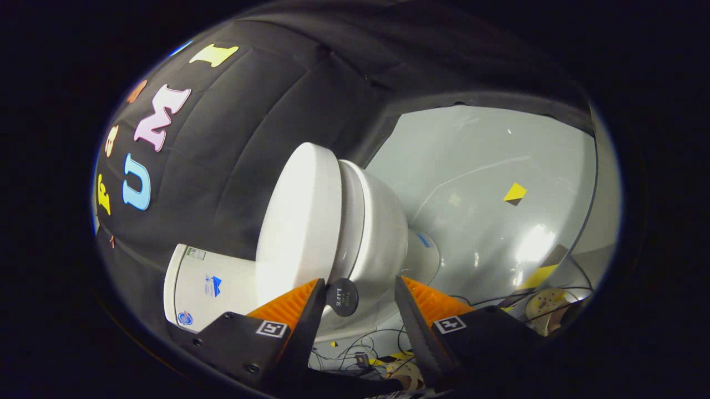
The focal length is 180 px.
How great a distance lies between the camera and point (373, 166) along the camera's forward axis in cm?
74.6

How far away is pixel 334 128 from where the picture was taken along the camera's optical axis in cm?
74.8

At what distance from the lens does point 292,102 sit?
0.596 meters

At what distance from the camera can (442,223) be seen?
1.423ft

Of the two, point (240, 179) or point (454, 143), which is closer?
point (454, 143)

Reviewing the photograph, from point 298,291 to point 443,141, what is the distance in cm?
59.8

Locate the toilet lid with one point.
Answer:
(302, 221)

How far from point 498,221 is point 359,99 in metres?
0.805

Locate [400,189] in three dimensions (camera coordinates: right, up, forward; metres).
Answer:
(0.134, 0.066, 0.588)

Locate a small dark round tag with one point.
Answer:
(342,297)

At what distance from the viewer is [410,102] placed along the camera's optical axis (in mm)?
692

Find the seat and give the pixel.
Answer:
(355, 210)

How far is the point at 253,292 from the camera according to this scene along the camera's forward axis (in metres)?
0.360

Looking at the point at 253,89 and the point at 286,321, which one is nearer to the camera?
the point at 286,321

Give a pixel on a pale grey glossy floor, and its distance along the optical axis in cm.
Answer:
(477, 183), 38.7 cm

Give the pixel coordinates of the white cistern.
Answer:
(208,285)

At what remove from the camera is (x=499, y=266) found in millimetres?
280

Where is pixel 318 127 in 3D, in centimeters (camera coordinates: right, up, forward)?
(-18.3, 39.9, 70.9)

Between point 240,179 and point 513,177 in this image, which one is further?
point 240,179

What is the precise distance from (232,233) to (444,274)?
0.908 meters

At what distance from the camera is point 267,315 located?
8.0 cm

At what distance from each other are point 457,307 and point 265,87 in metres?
0.874
